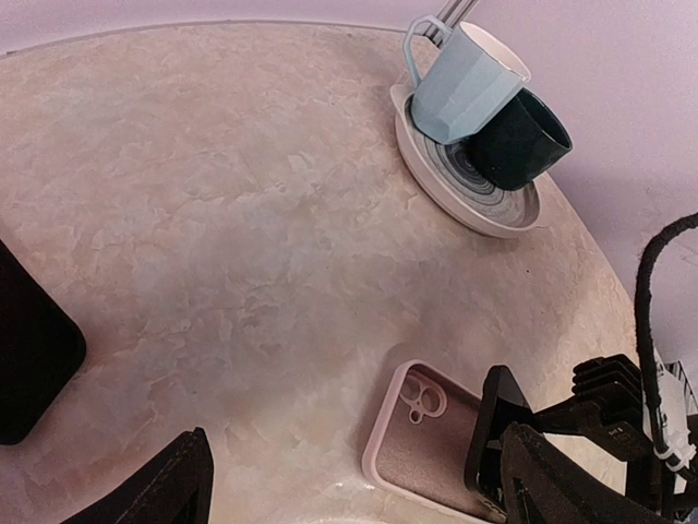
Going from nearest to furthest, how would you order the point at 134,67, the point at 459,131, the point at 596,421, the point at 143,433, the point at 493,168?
1. the point at 596,421
2. the point at 143,433
3. the point at 134,67
4. the point at 459,131
5. the point at 493,168

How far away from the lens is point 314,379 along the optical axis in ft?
0.69

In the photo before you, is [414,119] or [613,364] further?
[414,119]

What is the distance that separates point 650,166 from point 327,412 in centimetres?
57.6

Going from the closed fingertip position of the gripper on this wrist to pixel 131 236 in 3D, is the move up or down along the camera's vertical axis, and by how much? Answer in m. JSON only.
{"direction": "up", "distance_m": 0.066}

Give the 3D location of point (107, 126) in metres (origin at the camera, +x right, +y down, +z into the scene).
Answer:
(-0.171, -0.096, 0.222)

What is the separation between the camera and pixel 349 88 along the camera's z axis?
369 mm

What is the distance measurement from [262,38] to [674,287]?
688 mm

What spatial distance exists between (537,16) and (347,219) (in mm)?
522

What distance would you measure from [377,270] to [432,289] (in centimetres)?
4.8

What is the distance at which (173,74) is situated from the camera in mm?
273

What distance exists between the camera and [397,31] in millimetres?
556

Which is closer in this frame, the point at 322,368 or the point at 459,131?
the point at 322,368

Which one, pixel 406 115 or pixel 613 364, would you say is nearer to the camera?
pixel 613 364

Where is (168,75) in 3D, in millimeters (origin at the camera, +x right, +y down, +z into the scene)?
(-150, -155, 269)

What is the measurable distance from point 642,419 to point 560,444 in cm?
19.7

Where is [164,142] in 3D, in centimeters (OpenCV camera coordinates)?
(-12.9, -8.4, 23.8)

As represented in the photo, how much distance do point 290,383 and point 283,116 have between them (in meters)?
0.21

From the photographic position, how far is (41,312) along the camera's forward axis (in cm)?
14.8

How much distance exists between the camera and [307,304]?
232mm

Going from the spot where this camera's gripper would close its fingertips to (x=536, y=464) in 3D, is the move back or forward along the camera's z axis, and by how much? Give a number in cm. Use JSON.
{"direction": "back", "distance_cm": 2.2}

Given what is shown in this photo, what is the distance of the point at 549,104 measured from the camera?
53.8cm

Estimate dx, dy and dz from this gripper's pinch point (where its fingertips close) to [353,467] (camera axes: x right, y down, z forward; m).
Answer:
(0.001, 0.064, 0.100)

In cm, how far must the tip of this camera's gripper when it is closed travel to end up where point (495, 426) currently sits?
10.6

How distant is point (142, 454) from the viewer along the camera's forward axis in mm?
150

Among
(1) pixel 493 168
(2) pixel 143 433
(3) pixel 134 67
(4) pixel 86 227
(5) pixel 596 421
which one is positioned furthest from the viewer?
(1) pixel 493 168

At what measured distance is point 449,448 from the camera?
0.736 feet
